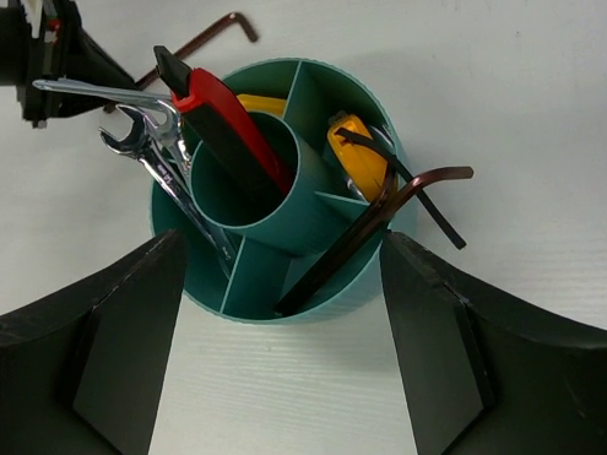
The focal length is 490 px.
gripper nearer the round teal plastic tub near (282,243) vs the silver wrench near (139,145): The round teal plastic tub.
